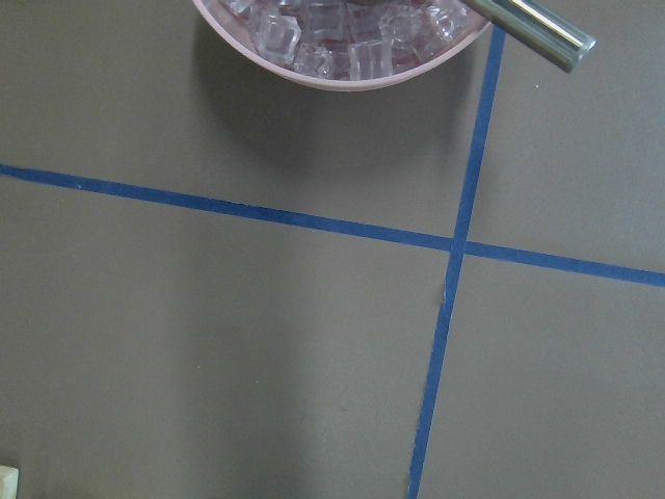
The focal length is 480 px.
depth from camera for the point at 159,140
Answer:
360 millimeters
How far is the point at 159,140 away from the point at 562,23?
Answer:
275 millimeters
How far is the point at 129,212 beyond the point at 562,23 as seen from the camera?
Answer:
132 millimeters
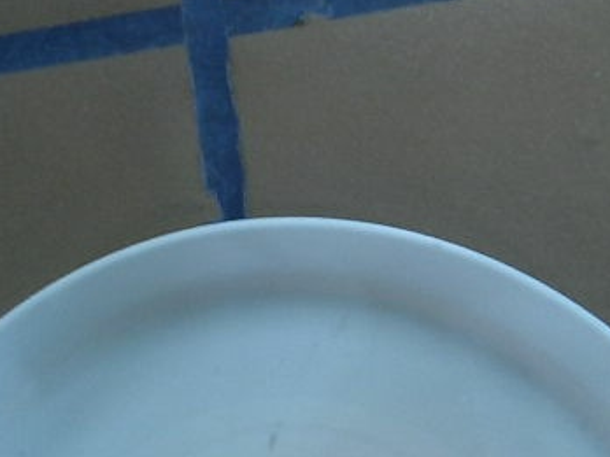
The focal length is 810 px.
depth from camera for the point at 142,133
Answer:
185 millimeters
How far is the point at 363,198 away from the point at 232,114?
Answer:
36 millimeters
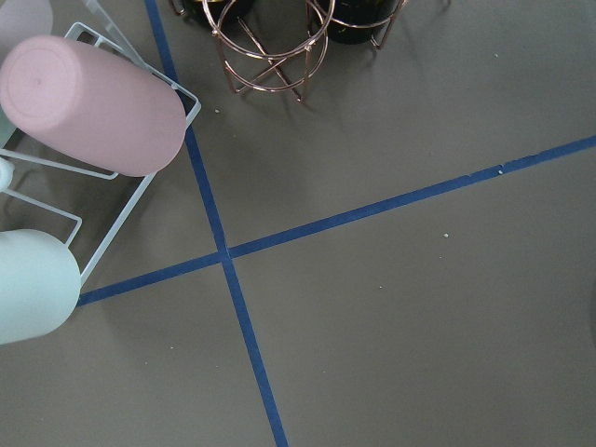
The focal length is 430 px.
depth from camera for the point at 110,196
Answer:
381 millimeters
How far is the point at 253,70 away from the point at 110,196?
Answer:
170 millimeters
